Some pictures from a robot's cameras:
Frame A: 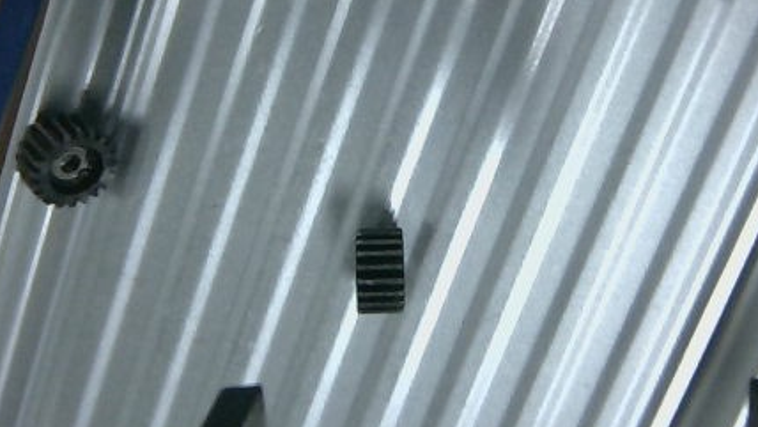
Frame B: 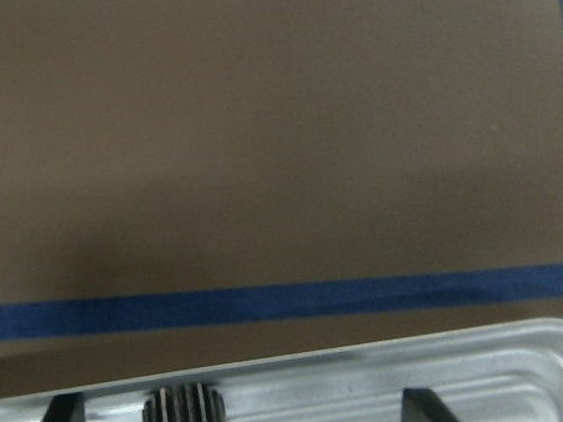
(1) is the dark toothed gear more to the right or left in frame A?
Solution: left
